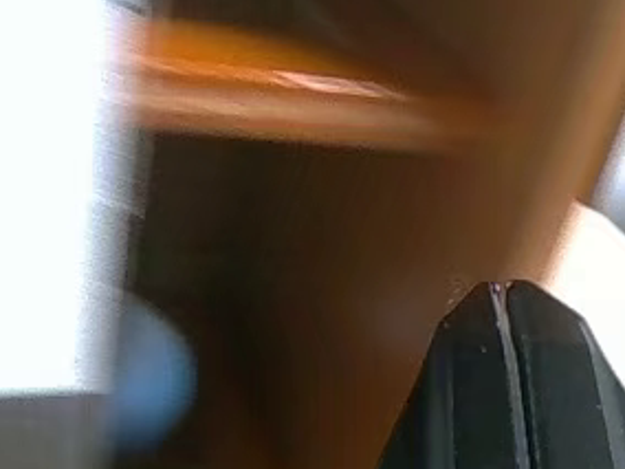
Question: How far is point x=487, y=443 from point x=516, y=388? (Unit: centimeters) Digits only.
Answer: 0.7

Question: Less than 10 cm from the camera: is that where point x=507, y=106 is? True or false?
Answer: False.

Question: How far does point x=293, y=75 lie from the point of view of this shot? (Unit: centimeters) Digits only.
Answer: 18.1

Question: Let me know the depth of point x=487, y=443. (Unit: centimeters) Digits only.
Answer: 7.4

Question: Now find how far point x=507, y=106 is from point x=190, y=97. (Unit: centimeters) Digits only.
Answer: 7.3

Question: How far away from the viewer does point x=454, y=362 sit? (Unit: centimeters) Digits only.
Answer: 8.4

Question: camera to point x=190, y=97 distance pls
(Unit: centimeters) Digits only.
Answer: 16.6

